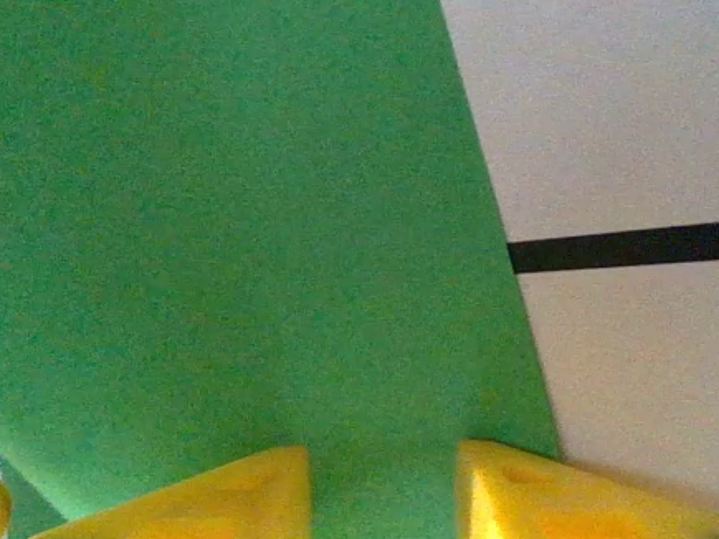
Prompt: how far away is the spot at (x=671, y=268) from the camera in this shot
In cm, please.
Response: 6.9 cm

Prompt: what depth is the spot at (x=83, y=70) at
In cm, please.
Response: 10.4 cm

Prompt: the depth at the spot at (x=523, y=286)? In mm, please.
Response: 80 mm

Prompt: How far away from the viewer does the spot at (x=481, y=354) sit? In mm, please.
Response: 86 mm

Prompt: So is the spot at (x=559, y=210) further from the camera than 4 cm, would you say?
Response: Yes

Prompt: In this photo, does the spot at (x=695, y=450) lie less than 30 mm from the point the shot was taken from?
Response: No

